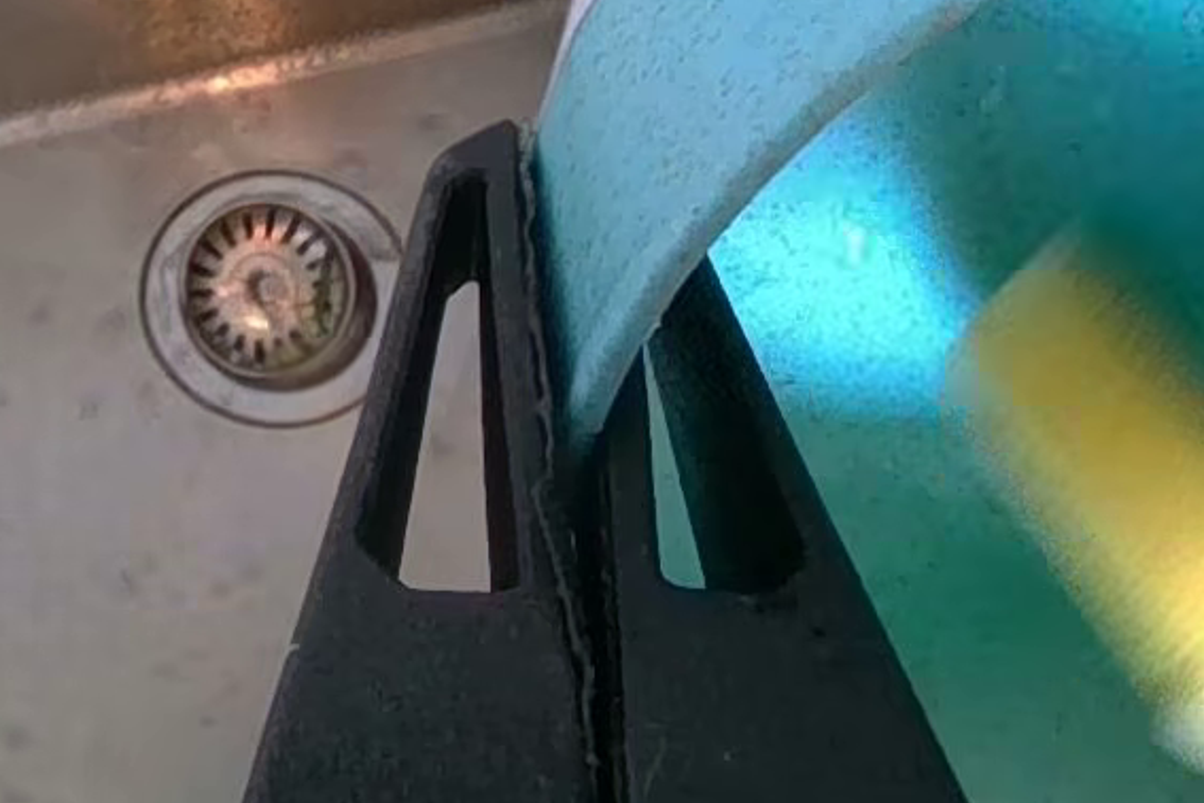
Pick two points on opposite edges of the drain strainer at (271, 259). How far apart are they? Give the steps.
True span ≈ 11.1 cm
Opposite edges: (230, 416), (295, 172)
Span in the image = √((295 − 230)² + (416 − 172)²) = 253 px
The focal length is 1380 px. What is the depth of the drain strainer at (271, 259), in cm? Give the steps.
Depth = focal length × true span / span in the image = 1380 × 11.1 / 253 = 60.5 cm
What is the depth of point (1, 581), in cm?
52.1
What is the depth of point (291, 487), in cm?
55.7
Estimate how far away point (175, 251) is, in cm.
58.2
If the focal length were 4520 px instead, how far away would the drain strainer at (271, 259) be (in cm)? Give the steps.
Depth = focal length × true span / span in the image = 4520 × 11.1 / 253 = 198.3 cm
